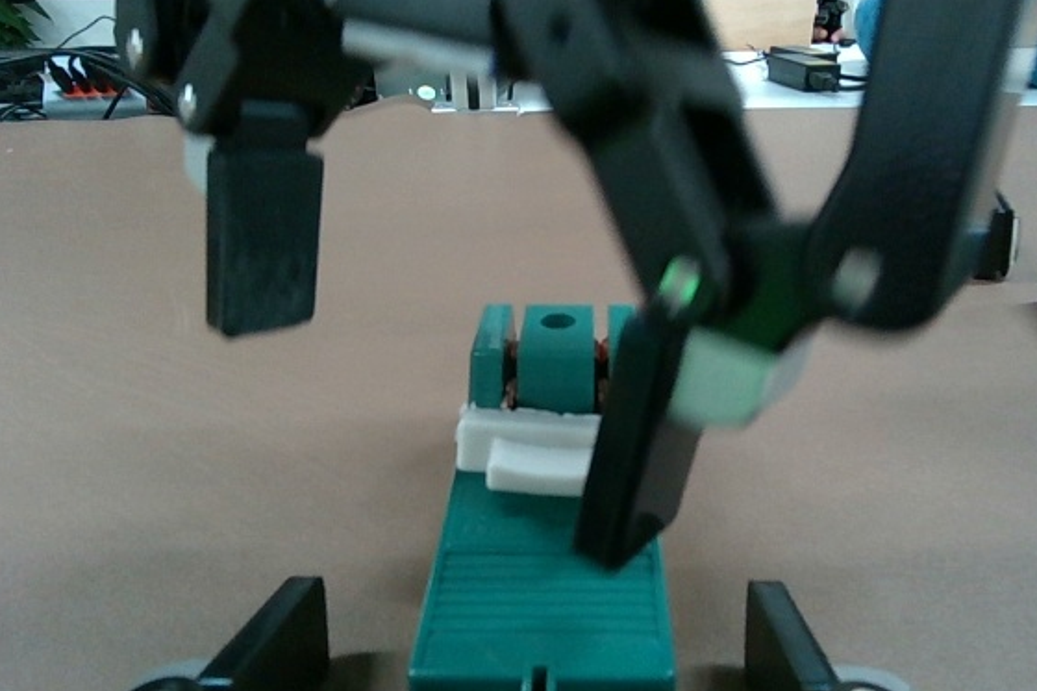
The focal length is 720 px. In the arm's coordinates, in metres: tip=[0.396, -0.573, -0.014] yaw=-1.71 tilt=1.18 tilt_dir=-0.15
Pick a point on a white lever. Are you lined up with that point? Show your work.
White lever: at (524, 449)
Where the gripper would land if lowered straight down: (536, 620)
Error right in the picture ≈ 0.000 m
Error up in the picture ≈ -0.004 m
Picture right, in the arm's axes = (cos(yaw), sin(yaw)) = (cos(-1.71), sin(-1.71)) = (-0.139, -0.990)
Picture up, in the arm's axes = (-sin(yaw), cos(yaw)) = (0.990, -0.139)
Move = error right × picture right + error up × picture up = 0.000 × (-0.139, -0.990) + (-0.004) × (0.990, -0.139) = (-0.004, 0.001) m
Goal = tip + move = (0.396, -0.573) + (-0.004, 0.001) = (0.392, -0.572) m
Distance to move = √((-0.004)² + 0.001²) = 0.004 m
Lined up (within 0.02 m)? 0.004 < 0.02, so yes
